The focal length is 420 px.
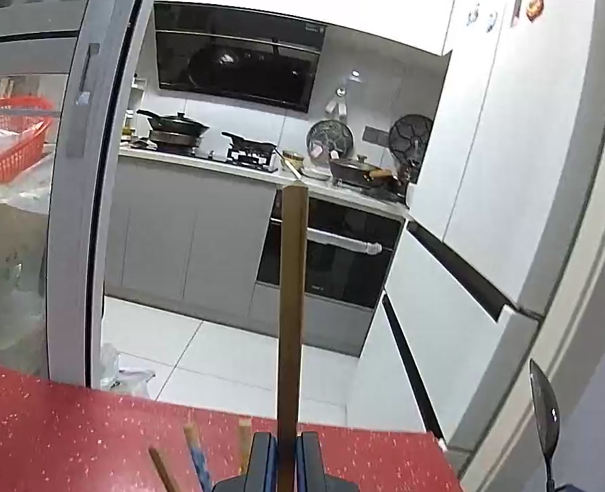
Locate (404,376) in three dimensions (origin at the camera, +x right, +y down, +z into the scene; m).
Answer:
(0.263, 0.324, 1.020)

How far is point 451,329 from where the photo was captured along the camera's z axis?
0.828 metres

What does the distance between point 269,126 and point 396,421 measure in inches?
71.20

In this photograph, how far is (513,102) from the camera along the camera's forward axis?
0.766 m

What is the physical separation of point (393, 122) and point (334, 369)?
140.2 cm

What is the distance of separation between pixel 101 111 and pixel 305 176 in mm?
1849

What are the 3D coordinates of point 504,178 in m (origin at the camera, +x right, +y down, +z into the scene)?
(0.387, -0.145, 0.751)

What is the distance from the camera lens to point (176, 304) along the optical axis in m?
2.073

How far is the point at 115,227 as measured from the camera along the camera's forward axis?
6.558 feet

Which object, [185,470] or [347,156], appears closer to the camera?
[185,470]

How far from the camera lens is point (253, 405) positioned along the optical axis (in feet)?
4.975

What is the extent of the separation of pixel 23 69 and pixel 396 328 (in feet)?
3.722

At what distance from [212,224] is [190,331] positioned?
52.2cm

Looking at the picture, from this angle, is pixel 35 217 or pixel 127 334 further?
pixel 127 334

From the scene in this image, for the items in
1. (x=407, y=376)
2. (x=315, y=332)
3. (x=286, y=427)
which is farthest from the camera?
(x=315, y=332)

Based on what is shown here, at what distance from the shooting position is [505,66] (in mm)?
832

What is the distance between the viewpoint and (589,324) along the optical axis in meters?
0.439

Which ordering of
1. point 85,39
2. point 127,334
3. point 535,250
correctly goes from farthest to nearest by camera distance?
1. point 127,334
2. point 535,250
3. point 85,39

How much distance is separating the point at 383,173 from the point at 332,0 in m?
0.905

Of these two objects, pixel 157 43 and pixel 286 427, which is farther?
pixel 157 43

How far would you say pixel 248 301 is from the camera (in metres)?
2.053

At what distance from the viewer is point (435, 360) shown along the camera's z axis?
859 millimetres

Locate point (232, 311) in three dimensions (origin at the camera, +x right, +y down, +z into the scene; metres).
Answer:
(-0.347, 0.323, 2.065)
